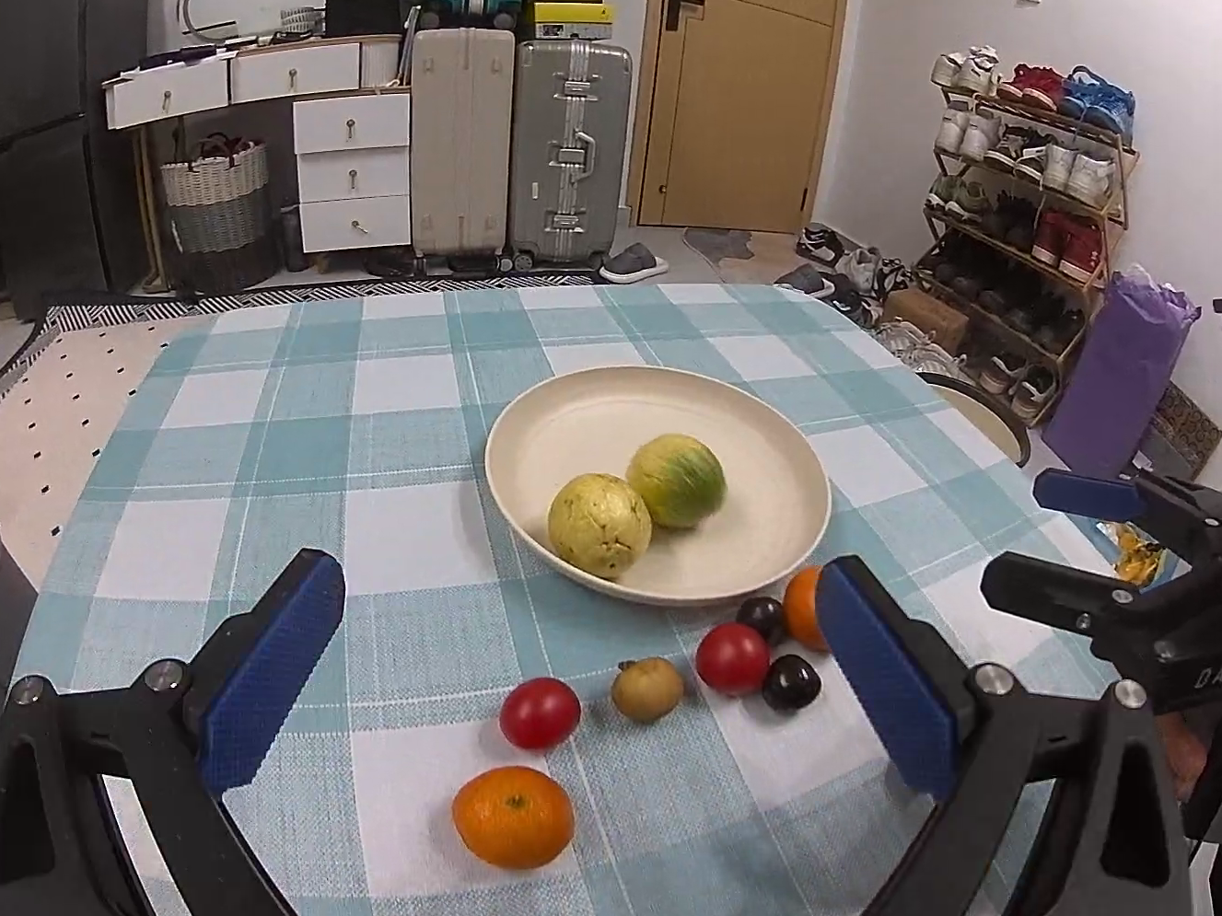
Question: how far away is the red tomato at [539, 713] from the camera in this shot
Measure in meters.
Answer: 0.198m.

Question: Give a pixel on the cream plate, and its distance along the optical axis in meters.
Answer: [576, 421], 0.410m

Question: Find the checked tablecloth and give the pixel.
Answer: [244, 478]

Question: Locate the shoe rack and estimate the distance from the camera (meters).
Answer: [1028, 181], 1.243m

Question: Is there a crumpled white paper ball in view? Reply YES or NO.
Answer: NO.

